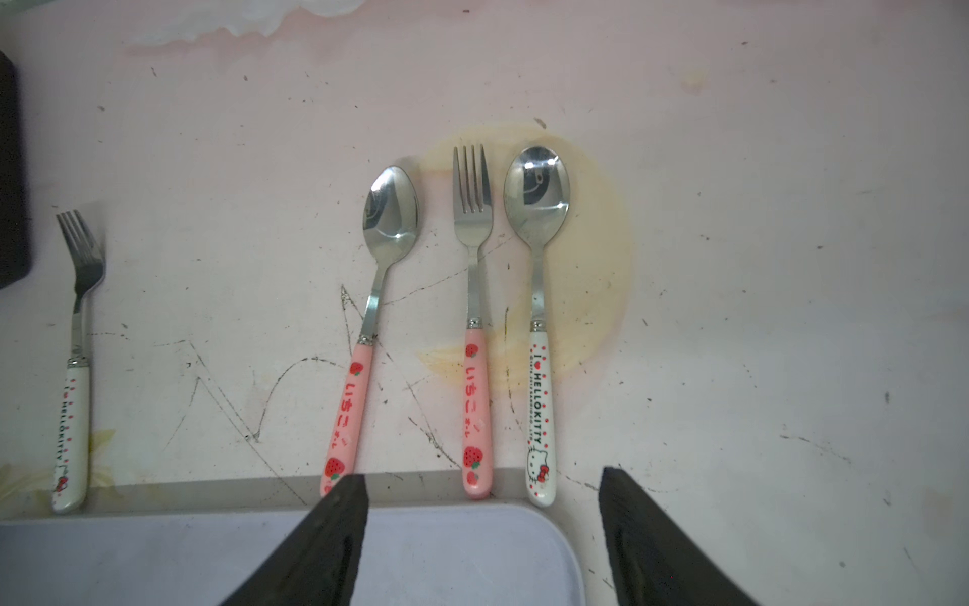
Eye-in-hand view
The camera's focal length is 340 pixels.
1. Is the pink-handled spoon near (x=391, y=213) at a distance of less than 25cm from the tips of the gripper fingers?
yep
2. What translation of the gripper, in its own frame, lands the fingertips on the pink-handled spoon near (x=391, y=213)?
5.3cm left; 4.0cm up; 13.3cm forward
